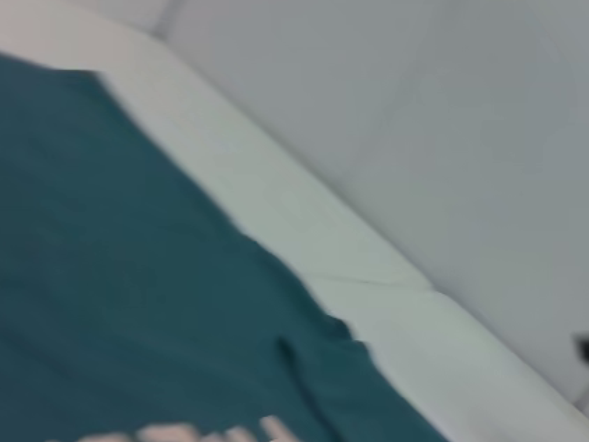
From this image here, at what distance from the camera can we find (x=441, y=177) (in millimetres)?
982

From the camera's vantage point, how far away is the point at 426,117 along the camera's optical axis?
1000mm

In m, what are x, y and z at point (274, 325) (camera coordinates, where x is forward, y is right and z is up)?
(0.594, -0.014, -0.073)

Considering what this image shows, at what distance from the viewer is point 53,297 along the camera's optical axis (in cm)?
46.5

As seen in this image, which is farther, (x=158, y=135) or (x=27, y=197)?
(x=158, y=135)

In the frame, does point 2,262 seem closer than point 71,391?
No

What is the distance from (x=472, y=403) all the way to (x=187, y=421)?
1.124ft

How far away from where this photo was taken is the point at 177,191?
719mm

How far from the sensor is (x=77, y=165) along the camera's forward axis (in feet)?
2.127

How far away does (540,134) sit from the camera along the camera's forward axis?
91.7cm

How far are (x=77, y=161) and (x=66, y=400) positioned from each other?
30.0 cm

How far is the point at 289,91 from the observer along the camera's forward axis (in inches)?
43.99

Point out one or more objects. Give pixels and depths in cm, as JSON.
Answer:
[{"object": "shirt", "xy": [67, 301], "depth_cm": 46.9}]

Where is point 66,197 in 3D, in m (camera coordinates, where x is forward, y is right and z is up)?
(0.587, -0.154, 0.016)

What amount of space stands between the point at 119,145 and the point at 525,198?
444 mm

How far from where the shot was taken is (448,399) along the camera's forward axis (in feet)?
2.231

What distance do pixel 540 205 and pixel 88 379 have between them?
2.043 ft

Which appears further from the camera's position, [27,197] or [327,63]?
[327,63]
